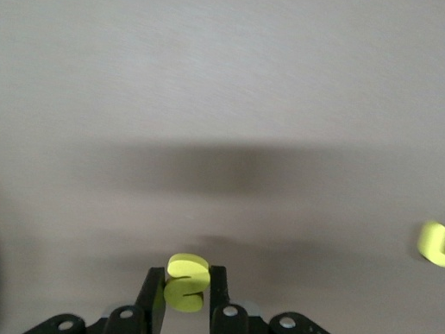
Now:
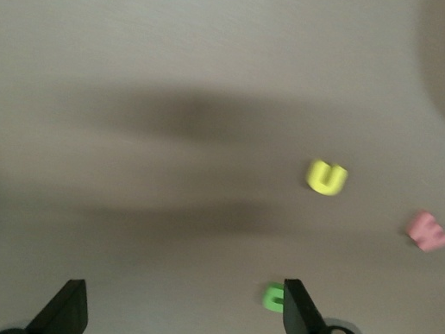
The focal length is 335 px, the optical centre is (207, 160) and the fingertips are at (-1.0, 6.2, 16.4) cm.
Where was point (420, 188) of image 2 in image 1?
out of view
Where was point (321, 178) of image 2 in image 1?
[439, 246]
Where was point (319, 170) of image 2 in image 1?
[435, 236]
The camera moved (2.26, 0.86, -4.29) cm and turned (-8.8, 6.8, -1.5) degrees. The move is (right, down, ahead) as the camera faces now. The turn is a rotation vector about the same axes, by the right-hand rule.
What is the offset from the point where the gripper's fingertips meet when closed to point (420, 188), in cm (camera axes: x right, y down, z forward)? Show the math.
In image 1: out of view, so can't triangulate
Depth by eye ≈ 27.1 cm
Right of the camera ≈ 17.4 cm
Down from the camera ≈ 2.3 cm
Offset = (right, down, depth) - fingertips = (17.4, 2.3, 27.1) - (-1.0, 6.2, 16.4) = (18.4, -3.9, 10.7) cm
If I closed now, would that point be between the fingertips? no
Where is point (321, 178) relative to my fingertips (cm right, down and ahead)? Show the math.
In image 1: (439, 246)
Lens distortion: small
With the camera's turn undone = (439, 246) rotated by (8.8, -6.8, 1.5) degrees = (378, 194)
Disparity in x = 378 - 321 = 57 px
Pixels from centre = 378 - 207 = 171 px
Depth = (focal length × move right - pixels from centre × move ahead) / disparity = (335 × 2.26 - 171 × (-4.29)) / 57 = (757.1 - (-733.59)) / 57 = 1490.69 / 57 = 26.2 cm
Right of the camera = (x - centre x) × depth / focal length = (321 - 207) × 26.2 / 335 = 8.9 cm
Down from the camera = (y - centre y) × depth / focal length = (178 - 160) × 26.2 / 335 = 1.4 cm
Offset = (right, down, depth) - fingertips = (8.9, 1.4, 26.2) - (-1.0, 6.2, 16.4) = (9.9, -4.8, 9.8) cm
If I closed now, would that point be between the fingertips? no
